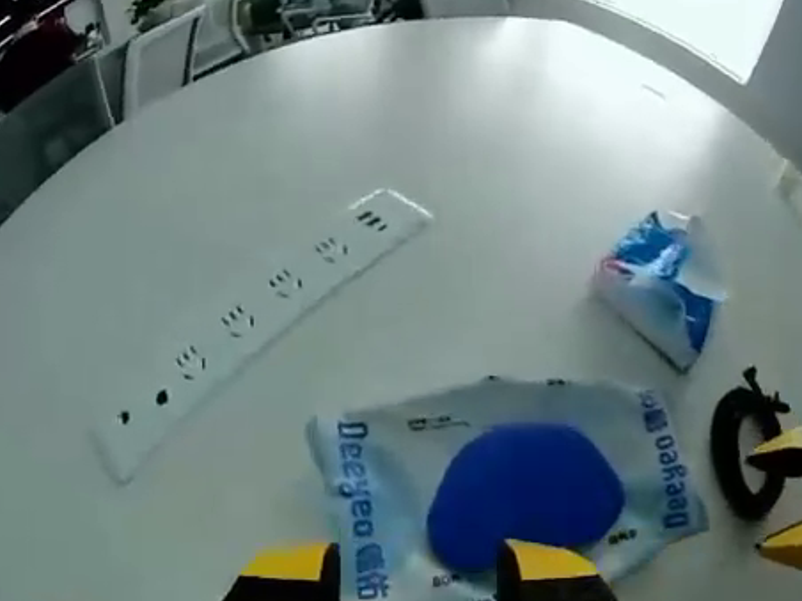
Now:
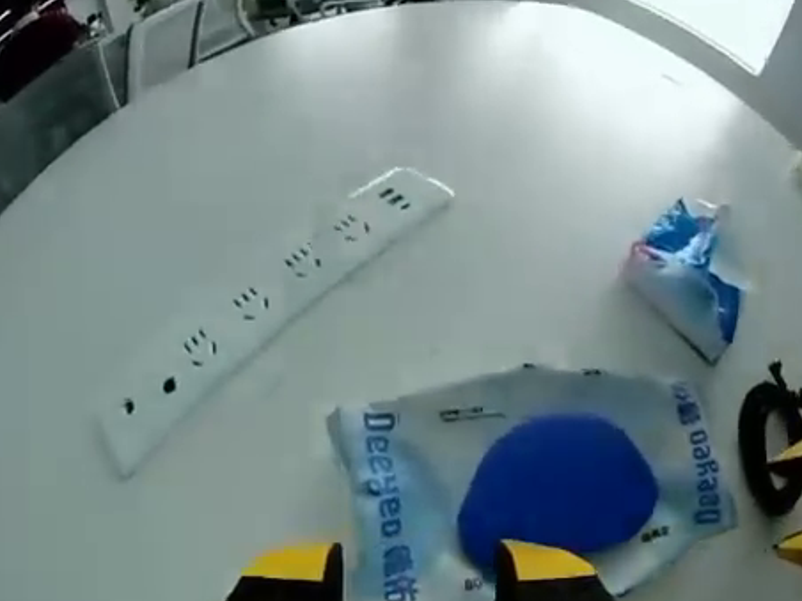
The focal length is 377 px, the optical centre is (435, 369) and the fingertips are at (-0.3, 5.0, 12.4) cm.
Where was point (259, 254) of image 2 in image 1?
[246, 273]
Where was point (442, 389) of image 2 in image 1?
[411, 399]
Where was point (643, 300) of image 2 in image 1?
[611, 311]
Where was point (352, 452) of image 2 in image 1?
[326, 458]
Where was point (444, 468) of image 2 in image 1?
[413, 473]
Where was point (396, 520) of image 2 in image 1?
[367, 521]
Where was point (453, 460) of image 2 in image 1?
[422, 465]
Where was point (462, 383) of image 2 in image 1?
[429, 394]
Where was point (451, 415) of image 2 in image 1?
[419, 424]
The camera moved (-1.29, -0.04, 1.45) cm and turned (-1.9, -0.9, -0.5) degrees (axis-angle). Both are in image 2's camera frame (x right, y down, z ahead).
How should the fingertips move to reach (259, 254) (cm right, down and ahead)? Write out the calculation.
Same point in image 1: (246, 273)
Lens distortion: too large to triangulate
Estimated depth ≈ 23.7 cm
Right of the camera ≈ -12.4 cm
Down from the camera ≈ -8.1 cm
Offset = (right, down, depth) - fingertips = (-12.4, -8.1, 23.7) - (-0.3, 5.0, 12.4) = (-12.1, -13.1, 11.3) cm
Between the fingers? no
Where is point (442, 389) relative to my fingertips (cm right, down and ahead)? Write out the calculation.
Same point in image 1: (411, 399)
Lens distortion: small
Without the rotation = (411, 399) rotated by (1.9, 0.9, 0.5) degrees = (417, 386)
Parallax in x = 417 - 442 = -25 px
Pixels from centre = 417 - 435 = -18 px
Depth = (focal length · move right - pixels from centre · move ahead) / parallax = (377 · (-1.29) - (-18) · 1.45) / (-25) = (-486.33 - (-26.1)) / (-25) = -460.23 / (-25) = 18.4 cm
Right of the camera = (x - centre x) · depth / focal length = (442 - 435) · 18.4 / 377 = 0.3 cm
Down from the camera = (y - centre y) · depth / focal length = (389 - 369) · 18.4 / 377 = 1.0 cm
Offset = (right, down, depth) - fingertips = (0.3, 1.0, 18.4) - (-0.3, 5.0, 12.4) = (0.6, -4.0, 6.0) cm
Between the fingers? no
